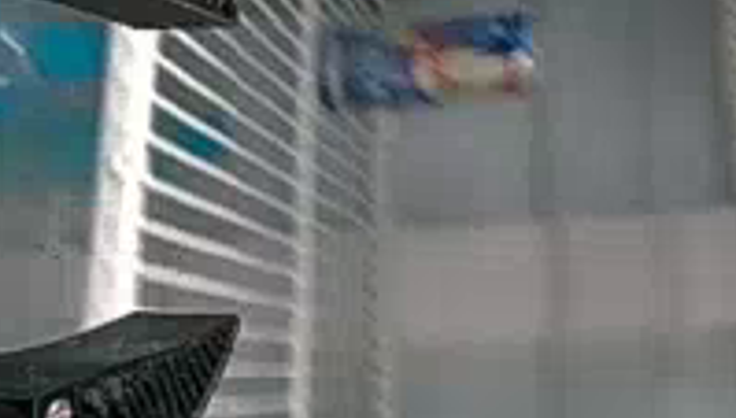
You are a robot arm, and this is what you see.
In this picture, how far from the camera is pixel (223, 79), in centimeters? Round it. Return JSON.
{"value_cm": 39}
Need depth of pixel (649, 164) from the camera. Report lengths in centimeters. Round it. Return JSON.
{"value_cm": 59}
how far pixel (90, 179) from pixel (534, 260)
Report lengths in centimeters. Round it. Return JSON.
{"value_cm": 31}
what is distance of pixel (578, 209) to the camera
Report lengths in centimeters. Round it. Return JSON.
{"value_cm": 60}
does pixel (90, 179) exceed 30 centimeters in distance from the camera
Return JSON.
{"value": true}
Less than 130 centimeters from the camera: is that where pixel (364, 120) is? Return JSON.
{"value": true}
